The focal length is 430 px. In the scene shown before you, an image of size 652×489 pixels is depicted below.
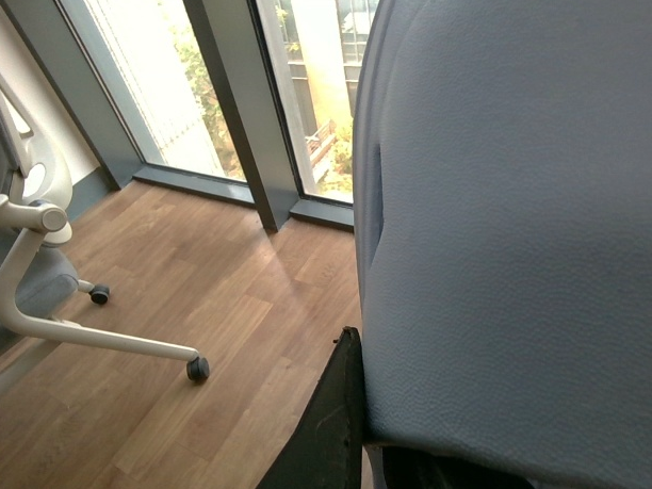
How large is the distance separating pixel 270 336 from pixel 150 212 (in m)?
0.796

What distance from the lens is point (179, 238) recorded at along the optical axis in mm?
1386

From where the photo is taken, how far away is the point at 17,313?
0.647 metres

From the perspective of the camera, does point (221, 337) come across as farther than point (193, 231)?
No

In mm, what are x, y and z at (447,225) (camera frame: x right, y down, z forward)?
(20, -3, 69)

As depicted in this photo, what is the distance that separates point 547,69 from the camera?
0.216ft

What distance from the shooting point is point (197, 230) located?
1.396 metres

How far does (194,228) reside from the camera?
1.411m

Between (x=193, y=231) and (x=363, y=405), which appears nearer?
(x=363, y=405)

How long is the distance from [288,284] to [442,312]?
3.534 feet

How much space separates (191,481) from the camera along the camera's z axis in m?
0.798

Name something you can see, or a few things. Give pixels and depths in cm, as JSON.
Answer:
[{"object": "wooden floor", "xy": [221, 299], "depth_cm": 113.8}]

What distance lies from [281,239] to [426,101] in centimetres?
121.4

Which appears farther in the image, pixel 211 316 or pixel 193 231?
pixel 193 231

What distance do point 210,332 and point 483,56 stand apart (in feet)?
3.506

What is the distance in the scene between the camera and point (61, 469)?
87.5cm

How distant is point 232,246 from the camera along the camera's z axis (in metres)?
1.298

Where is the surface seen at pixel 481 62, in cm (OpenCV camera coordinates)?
(2.6, -3.0, 7.1)
